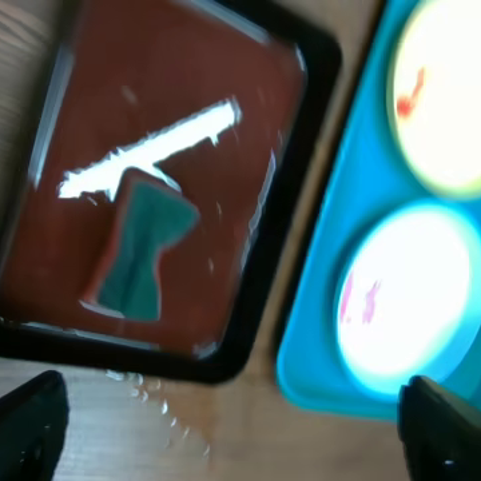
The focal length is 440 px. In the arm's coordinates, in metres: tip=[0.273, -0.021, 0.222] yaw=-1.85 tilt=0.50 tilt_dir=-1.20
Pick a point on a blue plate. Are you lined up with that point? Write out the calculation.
Blue plate: pixel (374, 186)
Spot straight below the gripper: (101, 240)
Error right in the image ≈ 0.239 m
Error up in the image ≈ 0.037 m
Image right, in the arm's axes = (cos(yaw), sin(yaw)) = (cos(-1.85), sin(-1.85)) = (-0.276, -0.961)
Image up, in the arm's axes = (-sin(yaw), cos(yaw)) = (0.961, -0.276)
Move = error right × image right + error up × image up = 0.239 × (-0.276, -0.961) + 0.037 × (0.961, -0.276) = (-0.030, -0.240) m
Target = tip + move = (0.273, -0.021) + (-0.030, -0.240) = (0.243, -0.261) m
Length of the move = √((-0.030)² + (-0.240)²) = 0.242 m
Lined up (within 0.02 m)? 0.242 ≥ 0.02, so no
